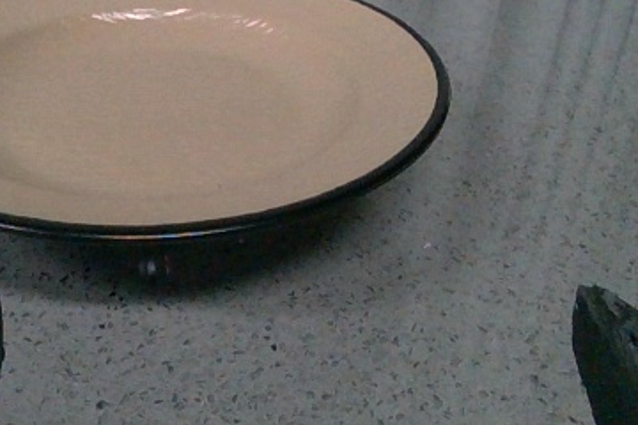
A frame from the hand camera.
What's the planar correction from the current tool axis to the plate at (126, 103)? Left 0.047 m, down 0.067 m.
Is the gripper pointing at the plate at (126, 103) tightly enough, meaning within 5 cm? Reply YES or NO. NO
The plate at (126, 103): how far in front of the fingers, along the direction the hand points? Roughly 0.200 m.
